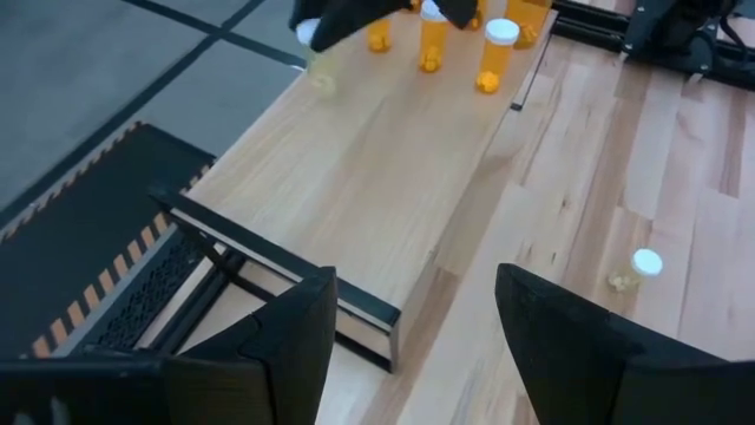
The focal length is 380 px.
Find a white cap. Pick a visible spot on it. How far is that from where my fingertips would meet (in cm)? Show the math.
Where the fingertips would meet: pixel (416, 283), depth: about 11.0 cm
White cap: pixel (501, 30), depth: about 31.2 cm
Forward = object depth - fingertip depth = 31.2 - 11.0 = 20.2 cm
Right of the fingertips: about 8.9 cm
Down from the fingertips: about -17.2 cm
Straight-line distance = sqrt(forward^2 + right^2 + down^2) = sqrt(20.2^2 + 8.9^2 + (-17.2)^2) = 28.0 cm
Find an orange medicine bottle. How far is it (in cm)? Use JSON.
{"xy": [433, 19], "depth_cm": 32.8}
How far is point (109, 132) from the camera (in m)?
1.68
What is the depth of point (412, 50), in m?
0.39
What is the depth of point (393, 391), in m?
0.37
